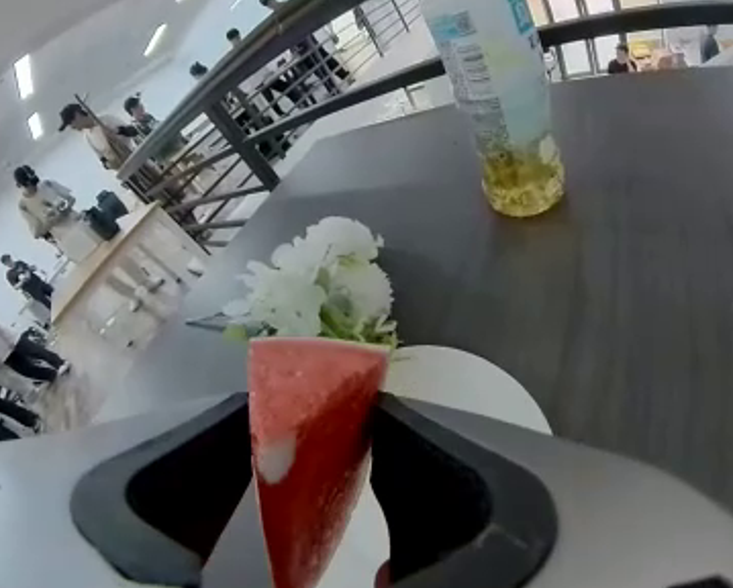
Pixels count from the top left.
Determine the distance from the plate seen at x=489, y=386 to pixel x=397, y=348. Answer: 70 mm
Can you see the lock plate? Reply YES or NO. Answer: NO
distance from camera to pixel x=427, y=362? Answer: 186 mm
